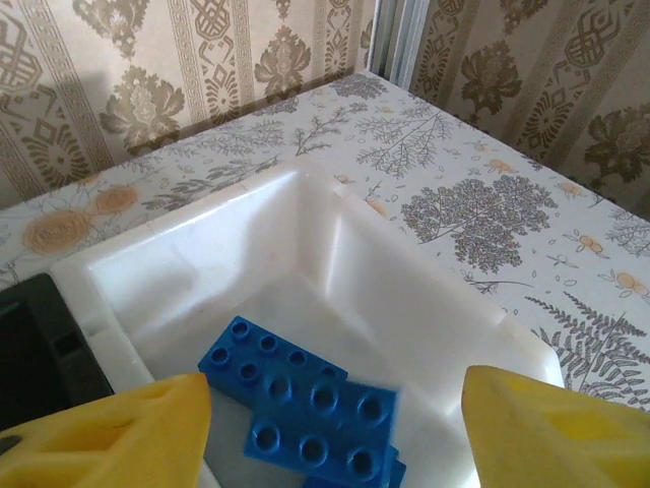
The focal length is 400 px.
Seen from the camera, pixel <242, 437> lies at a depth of 0.181 metres.
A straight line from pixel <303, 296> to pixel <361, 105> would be 0.233 metres long.
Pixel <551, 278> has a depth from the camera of 0.262 metres.
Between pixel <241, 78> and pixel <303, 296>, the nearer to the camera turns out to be pixel <303, 296>.
